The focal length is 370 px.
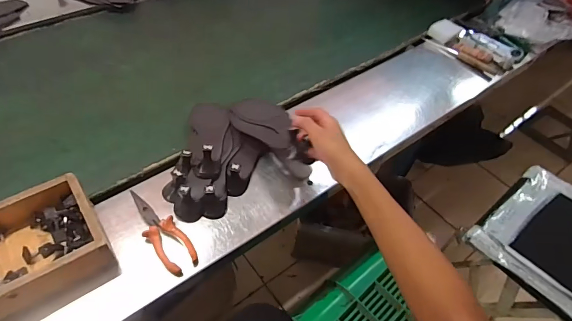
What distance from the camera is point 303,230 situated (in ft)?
4.09

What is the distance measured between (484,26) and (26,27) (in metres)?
1.19

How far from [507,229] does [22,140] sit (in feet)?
3.32

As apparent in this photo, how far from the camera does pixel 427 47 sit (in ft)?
3.20

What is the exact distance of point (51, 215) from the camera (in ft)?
1.74

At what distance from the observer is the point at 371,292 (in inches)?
30.20

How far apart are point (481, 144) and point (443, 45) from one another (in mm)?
556

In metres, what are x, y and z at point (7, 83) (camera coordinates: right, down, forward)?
(-0.542, -0.150, 0.680)

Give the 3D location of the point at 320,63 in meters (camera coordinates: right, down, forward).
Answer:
(0.079, -0.229, 0.882)

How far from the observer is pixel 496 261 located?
83.0 centimetres

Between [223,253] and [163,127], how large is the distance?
0.31 m

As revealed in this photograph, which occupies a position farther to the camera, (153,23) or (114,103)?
(153,23)

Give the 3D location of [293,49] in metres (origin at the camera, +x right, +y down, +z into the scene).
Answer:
(0.016, -0.269, 0.899)

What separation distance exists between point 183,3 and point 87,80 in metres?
0.38

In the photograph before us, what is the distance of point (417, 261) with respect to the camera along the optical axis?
446mm

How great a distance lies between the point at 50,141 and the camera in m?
0.65

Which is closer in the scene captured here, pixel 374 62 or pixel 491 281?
pixel 374 62

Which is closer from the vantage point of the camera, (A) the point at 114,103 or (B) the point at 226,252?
(B) the point at 226,252

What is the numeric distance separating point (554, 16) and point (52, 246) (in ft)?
4.33

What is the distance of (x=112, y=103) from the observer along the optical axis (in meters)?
0.73

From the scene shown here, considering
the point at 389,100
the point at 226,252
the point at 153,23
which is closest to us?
the point at 226,252

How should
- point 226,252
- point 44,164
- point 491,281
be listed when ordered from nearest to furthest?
point 226,252 → point 44,164 → point 491,281

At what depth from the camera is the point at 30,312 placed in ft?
1.52
